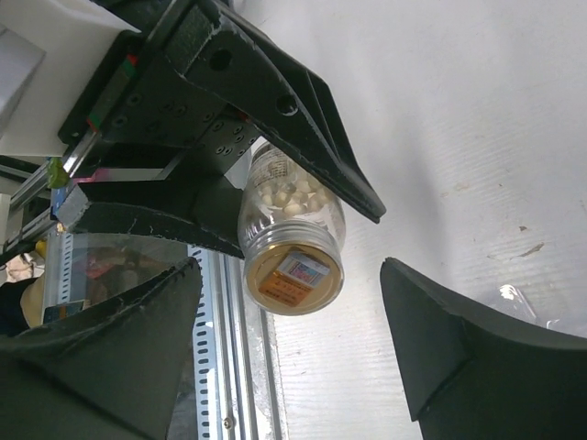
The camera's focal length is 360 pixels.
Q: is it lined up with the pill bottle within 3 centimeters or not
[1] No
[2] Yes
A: [2] Yes
